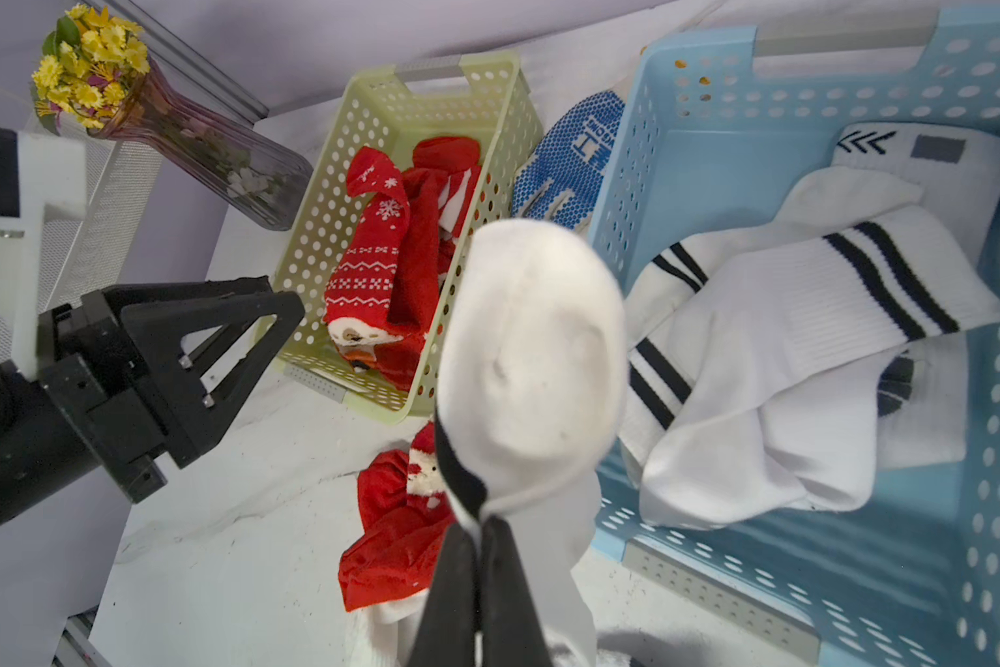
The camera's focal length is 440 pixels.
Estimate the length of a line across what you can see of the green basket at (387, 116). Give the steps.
True size ≈ 29.3 cm
Edges: (331, 396), (467, 55)
Size in the image = √((467 − 331)² + (396 − 55)²) = 367 px
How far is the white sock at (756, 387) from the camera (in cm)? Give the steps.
True size ≈ 21.3 cm
Edges: (641, 493), (938, 223)
Size in the image = √((938 − 641)² + (493 − 223)²) = 401 px
Distance from the camera = focal length × true size ÷ size in the image = 440 × 21.3 ÷ 401 = 23.4 cm
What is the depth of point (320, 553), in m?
0.411
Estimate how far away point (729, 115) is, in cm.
31.8
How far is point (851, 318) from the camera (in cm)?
23.0
